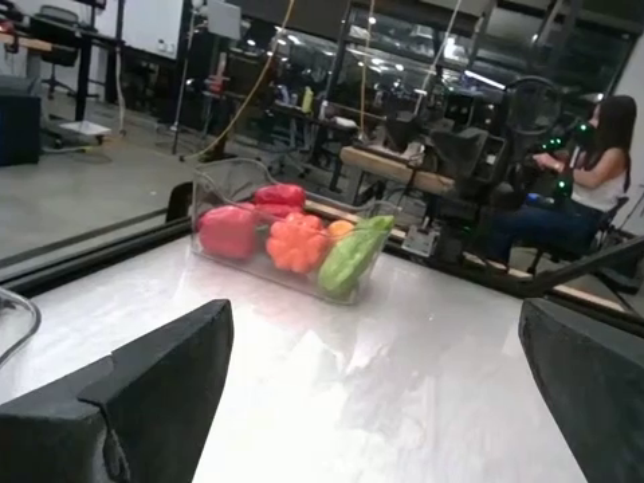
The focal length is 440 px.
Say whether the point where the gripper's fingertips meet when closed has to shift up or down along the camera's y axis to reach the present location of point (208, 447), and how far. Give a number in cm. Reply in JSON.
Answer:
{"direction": "down", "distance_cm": 11.9}

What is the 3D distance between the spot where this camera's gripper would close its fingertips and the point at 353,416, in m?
0.279

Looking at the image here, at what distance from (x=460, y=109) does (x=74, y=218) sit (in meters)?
2.689

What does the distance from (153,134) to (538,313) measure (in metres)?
5.601

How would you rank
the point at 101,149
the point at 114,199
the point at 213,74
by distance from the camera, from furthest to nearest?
1. the point at 213,74
2. the point at 101,149
3. the point at 114,199

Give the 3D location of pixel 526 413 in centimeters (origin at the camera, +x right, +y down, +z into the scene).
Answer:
(20.4, 17.2, 42.1)

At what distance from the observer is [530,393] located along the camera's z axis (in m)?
0.457

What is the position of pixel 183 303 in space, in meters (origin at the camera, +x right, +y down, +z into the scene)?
(-0.143, 0.065, 0.454)

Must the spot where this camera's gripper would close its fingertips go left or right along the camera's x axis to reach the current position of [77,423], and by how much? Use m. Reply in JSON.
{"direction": "left", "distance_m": 0.044}

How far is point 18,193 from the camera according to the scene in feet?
9.132

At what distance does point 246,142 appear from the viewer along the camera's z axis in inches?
193.56

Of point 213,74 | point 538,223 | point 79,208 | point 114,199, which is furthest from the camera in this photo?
point 213,74

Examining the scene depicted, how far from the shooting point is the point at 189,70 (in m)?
4.723

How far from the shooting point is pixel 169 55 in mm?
4615

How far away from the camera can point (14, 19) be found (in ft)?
11.042

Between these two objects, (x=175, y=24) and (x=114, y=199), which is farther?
(x=175, y=24)

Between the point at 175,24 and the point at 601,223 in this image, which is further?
the point at 175,24

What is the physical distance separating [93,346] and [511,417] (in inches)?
15.04

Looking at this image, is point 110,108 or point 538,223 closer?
point 538,223

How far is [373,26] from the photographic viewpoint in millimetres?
4570

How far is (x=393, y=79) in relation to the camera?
4667mm

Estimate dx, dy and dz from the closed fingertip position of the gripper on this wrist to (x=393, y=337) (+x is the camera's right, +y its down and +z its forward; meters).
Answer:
(0.069, 0.091, 0.391)

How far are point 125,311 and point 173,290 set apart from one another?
0.214ft

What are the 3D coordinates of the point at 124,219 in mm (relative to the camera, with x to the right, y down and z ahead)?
(-1280, -143, 2850)

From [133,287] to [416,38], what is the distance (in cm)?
480.8

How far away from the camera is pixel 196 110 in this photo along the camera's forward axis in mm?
4874

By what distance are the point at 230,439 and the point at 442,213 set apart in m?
0.546
